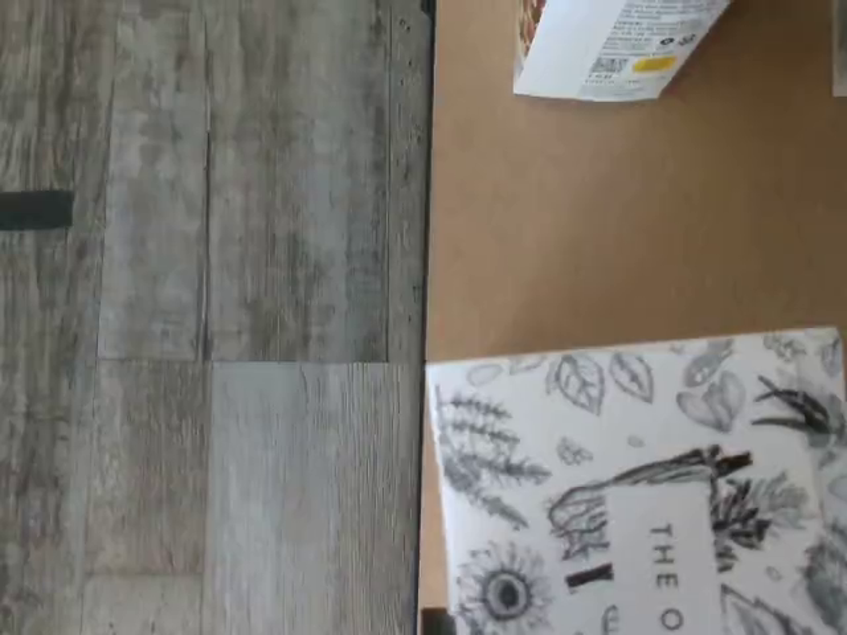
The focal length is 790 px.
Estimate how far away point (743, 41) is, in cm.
32.2
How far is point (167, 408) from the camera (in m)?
0.37
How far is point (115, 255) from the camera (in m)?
0.38
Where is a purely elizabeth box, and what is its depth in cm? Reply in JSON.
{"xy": [584, 49], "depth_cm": 27.3}
